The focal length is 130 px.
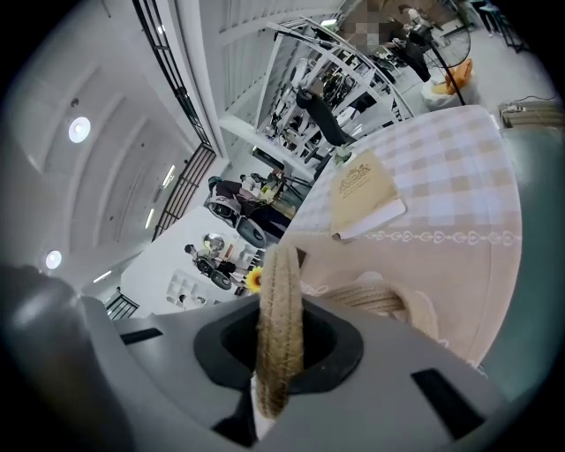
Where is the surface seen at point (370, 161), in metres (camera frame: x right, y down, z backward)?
(0.205, -0.159, -0.268)

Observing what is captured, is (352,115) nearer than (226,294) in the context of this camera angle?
Yes

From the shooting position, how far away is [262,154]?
5952 mm

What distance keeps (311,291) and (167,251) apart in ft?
13.315

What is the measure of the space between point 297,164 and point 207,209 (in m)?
2.480

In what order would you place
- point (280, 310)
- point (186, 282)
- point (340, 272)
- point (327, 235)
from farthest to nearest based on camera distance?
point (186, 282) > point (327, 235) > point (340, 272) > point (280, 310)

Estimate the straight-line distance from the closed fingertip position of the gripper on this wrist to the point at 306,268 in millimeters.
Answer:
276

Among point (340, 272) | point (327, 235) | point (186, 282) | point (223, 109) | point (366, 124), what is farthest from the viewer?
point (186, 282)

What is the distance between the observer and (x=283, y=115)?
5.186ft

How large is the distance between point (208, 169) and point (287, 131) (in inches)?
133.64

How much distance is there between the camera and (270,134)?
2.153 metres

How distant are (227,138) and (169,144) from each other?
12.731ft

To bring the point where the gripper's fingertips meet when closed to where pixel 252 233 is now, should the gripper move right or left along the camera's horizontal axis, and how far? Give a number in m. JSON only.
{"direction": "left", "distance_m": 0.357}

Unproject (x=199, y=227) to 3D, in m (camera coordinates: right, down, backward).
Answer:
(-2.180, -0.010, -3.131)

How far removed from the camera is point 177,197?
4074 millimetres

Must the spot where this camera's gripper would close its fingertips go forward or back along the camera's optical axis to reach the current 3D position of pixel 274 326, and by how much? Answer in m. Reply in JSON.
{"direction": "back", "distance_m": 0.039}

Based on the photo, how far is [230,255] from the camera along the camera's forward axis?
3026mm

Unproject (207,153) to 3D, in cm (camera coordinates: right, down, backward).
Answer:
(-285.3, -279.0, -423.0)

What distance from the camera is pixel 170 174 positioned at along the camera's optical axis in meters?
5.588

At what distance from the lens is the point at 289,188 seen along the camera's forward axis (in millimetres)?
2606

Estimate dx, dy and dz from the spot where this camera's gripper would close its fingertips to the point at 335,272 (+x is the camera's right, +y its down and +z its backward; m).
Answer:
(0.118, 0.045, -0.168)

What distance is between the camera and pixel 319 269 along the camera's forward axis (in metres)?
0.321

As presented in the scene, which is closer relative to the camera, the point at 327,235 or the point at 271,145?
the point at 327,235

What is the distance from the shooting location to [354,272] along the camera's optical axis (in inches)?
9.17

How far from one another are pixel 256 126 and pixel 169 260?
3.769 m

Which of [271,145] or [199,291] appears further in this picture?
[199,291]
